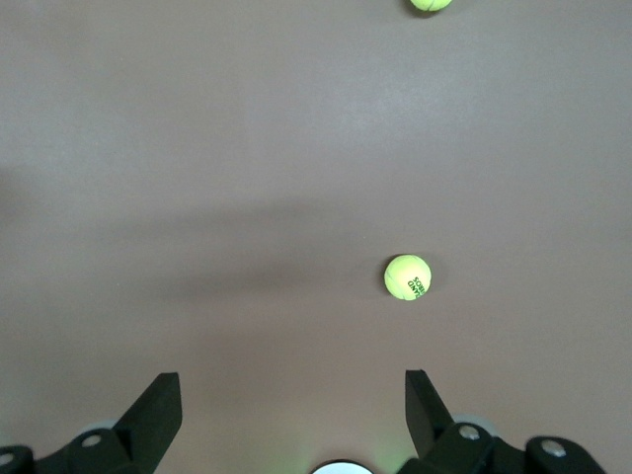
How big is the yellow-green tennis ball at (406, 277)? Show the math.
Physical size: about 6.8 cm
Endpoints: (384, 277), (431, 277)
Apparent size = 431 - 384 = 47 px
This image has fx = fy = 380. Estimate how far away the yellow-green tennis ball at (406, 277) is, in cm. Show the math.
Distance from the camera = focal length * physical size / apparent size = 380 * 6.8 / 47 = 55.0 cm
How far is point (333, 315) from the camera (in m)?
0.632
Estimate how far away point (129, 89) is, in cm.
56.0
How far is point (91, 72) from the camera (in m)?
0.556
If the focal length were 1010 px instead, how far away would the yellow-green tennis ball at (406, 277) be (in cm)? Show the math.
Distance from the camera = focal length * physical size / apparent size = 1010 * 6.8 / 47 = 146.1 cm
